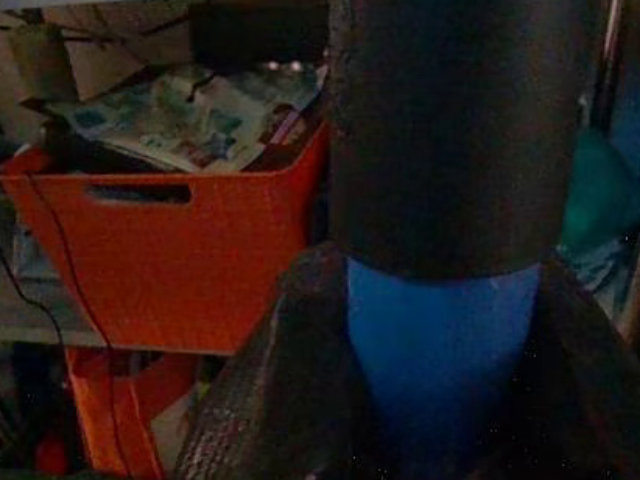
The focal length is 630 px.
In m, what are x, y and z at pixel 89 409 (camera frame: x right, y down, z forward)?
(-0.273, 0.201, 0.768)

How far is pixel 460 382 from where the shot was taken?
0.065 m

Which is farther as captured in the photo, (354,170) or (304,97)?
(304,97)

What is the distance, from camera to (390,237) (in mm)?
60

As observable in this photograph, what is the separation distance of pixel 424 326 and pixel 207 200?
1.576 ft

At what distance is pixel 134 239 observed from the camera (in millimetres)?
572

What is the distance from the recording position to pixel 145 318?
2.106 feet

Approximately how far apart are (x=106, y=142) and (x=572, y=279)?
60.5cm

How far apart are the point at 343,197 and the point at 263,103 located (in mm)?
605

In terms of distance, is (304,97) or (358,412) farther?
(304,97)

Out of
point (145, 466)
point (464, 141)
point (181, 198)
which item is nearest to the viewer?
point (464, 141)

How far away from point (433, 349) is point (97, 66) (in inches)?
38.28

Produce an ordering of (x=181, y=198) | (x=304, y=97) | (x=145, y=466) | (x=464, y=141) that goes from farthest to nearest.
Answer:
1. (x=145, y=466)
2. (x=304, y=97)
3. (x=181, y=198)
4. (x=464, y=141)

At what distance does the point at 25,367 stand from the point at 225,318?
45.7 cm

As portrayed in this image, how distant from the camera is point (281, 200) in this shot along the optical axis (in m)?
0.515

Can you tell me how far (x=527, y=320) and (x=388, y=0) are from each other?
3.6 centimetres

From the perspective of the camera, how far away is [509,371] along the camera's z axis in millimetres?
67

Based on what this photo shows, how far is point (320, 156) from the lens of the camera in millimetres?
564

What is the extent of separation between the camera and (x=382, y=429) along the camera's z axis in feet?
0.227

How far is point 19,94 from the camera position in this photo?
0.877 m

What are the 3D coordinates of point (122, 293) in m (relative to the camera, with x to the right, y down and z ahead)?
(-0.190, 0.052, 0.624)

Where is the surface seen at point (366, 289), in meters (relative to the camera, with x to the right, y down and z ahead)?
(0.005, 0.005, 0.063)

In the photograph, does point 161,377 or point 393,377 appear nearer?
point 393,377
